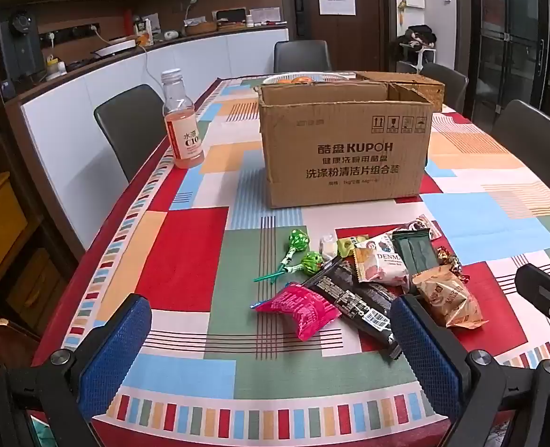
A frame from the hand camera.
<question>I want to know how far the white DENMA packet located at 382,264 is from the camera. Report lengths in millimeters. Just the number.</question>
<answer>280</answer>
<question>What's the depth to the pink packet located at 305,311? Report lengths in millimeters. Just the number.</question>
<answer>246</answer>
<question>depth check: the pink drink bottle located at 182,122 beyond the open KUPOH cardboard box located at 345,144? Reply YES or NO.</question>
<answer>YES</answer>
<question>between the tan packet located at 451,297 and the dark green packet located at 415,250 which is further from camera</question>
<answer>dark green packet</answer>
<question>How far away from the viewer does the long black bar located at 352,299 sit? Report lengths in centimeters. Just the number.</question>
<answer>27.2</answer>
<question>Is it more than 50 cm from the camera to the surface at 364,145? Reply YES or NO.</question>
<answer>NO</answer>
